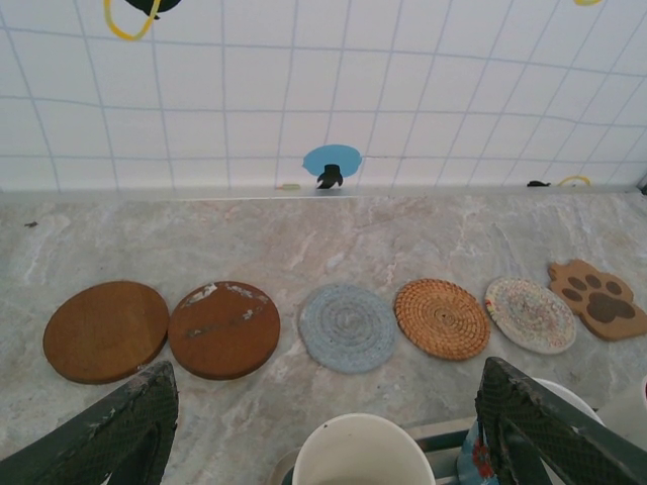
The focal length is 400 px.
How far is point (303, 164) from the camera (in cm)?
59.3
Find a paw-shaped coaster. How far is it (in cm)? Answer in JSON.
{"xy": [596, 295], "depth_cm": 49.6}
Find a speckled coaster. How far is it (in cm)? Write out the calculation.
Location: (347, 323)
Edge pixels: (299, 328), (395, 328)
Apparent size = 395 - 299 = 96 px
Real size ~ 10.2 cm
Distance from the camera = focal length * real size / apparent size = 400 * 10.2 / 96 = 42.5 cm
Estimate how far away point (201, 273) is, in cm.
45.1
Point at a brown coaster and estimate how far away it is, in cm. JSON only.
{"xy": [106, 332], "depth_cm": 36.9}
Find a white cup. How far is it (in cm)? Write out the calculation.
Location: (354, 449)
Edge pixels: (301, 449), (420, 449)
Apparent size = 420 - 301 = 119 px
Real size ~ 7.2 cm
Distance from the camera = focal length * real size / apparent size = 400 * 7.2 / 119 = 24.2 cm
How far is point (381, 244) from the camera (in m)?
0.524
